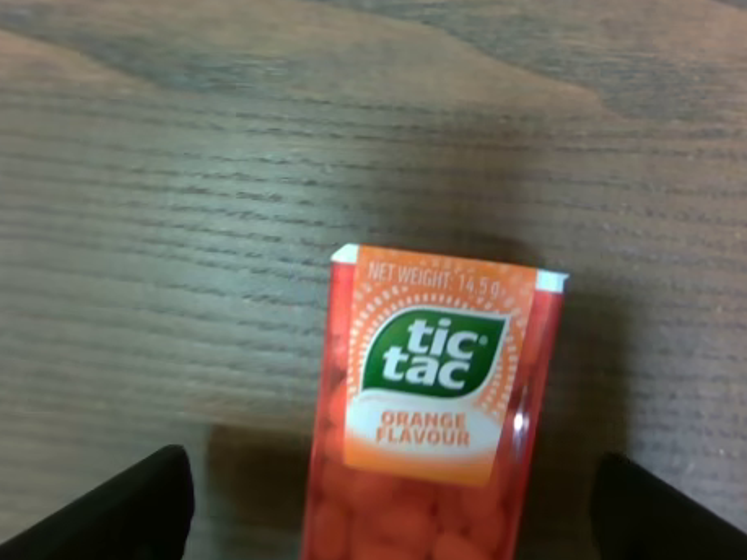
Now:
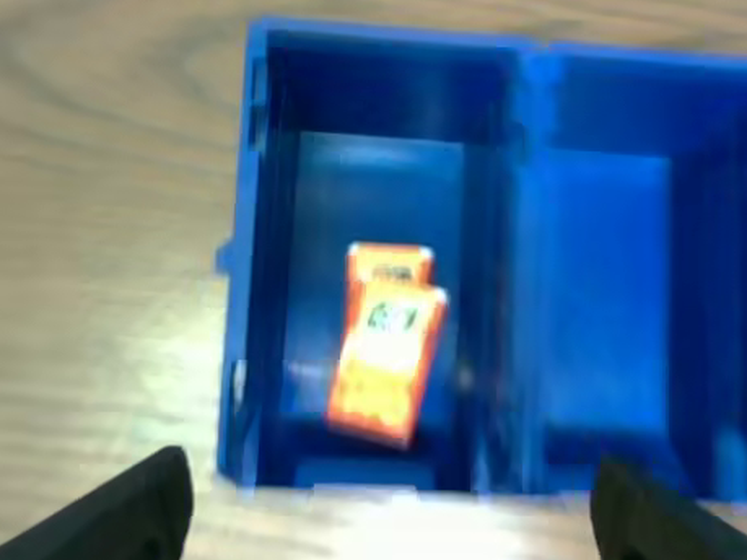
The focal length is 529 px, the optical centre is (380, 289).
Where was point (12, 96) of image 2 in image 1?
out of view
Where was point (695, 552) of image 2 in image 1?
on the gripper
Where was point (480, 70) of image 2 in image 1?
out of view
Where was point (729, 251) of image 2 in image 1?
out of view
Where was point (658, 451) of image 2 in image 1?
out of view
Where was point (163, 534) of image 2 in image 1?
on the gripper
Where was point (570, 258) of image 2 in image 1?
out of view
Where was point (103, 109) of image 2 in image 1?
out of view
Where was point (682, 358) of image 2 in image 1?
out of view
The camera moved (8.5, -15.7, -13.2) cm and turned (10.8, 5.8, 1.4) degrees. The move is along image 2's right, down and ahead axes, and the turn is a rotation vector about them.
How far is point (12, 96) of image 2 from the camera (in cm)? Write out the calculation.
Same point in image 1: out of view, so can't triangulate
Depth by eye ≈ 25.6 cm
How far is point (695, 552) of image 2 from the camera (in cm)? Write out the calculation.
Same point in image 1: it moves with the camera, so can't triangulate
Depth by eye ≈ 6.5 cm
